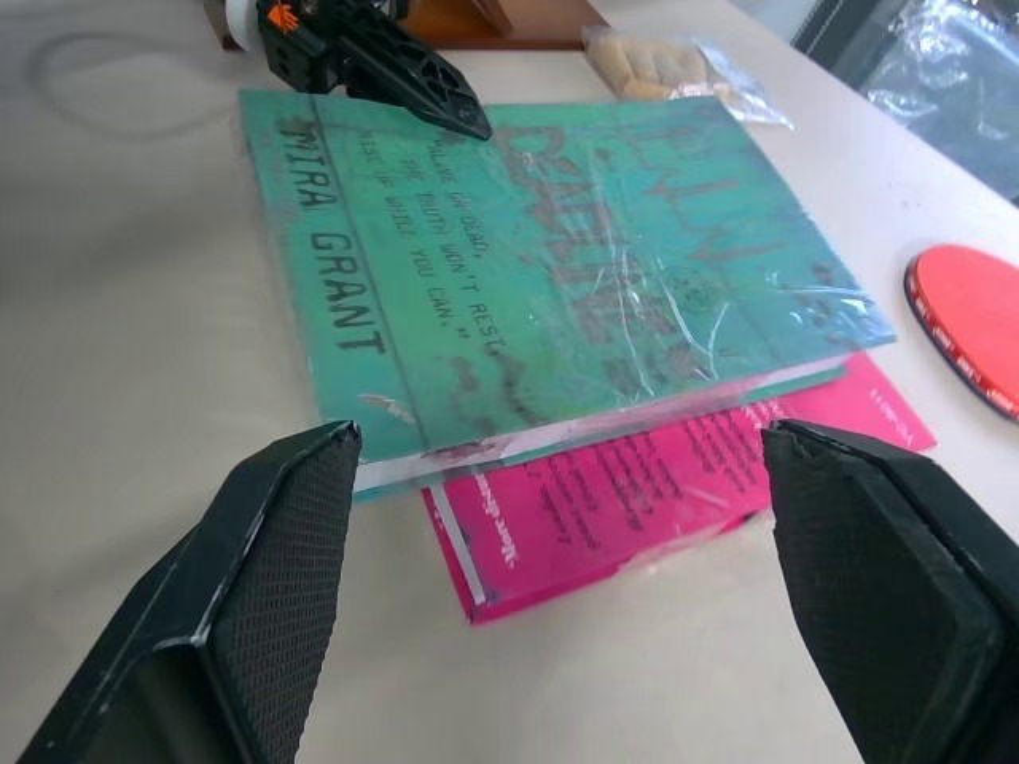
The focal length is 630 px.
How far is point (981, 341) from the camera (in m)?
0.36
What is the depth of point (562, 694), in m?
0.20
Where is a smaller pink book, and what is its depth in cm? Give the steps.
Position in the image: (532, 532)
Edges: (662, 427), (704, 539)
Size in the image = sqrt((704 - 662)^2 + (539 - 427)^2) = 120 px
Actual size ≈ 4.4 cm
Distance = focal length * actual size / size in the image = 630 * 4.4 / 120 = 23.1 cm
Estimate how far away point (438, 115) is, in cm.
25.8
